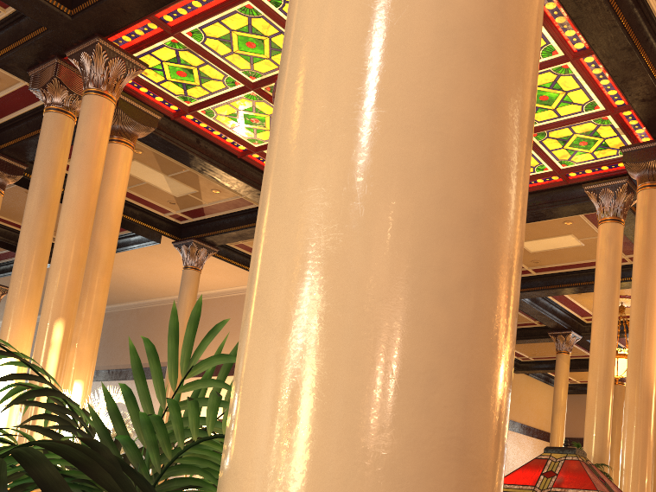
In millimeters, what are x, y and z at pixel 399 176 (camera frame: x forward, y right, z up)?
(848, 78, 74)

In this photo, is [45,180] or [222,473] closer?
[222,473]

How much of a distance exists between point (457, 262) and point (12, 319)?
349 inches

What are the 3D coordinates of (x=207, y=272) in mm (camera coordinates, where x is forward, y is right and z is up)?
(18781, -2898, -691)

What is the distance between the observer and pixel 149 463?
138 cm

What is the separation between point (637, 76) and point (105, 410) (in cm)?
710

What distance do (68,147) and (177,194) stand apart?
4.33 m

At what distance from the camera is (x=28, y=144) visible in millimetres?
12095

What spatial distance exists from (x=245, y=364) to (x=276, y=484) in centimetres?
16

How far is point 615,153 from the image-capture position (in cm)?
1042

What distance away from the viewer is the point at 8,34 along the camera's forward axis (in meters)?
9.75

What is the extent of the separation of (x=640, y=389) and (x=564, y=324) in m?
9.59

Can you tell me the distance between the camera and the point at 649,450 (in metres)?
8.25

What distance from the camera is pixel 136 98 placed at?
1085 cm

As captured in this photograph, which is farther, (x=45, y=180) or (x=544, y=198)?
(x=544, y=198)

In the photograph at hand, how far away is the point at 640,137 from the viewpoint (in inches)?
391

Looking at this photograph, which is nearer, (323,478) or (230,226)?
(323,478)

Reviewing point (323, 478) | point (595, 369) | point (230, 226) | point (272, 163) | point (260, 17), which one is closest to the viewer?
point (323, 478)

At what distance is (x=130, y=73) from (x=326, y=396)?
360 inches

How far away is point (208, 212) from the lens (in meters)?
14.6

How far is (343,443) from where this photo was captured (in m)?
0.75

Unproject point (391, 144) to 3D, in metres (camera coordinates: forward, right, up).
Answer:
(0.86, 0.07, 0.11)

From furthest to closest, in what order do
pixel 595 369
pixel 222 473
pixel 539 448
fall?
pixel 539 448 > pixel 595 369 > pixel 222 473
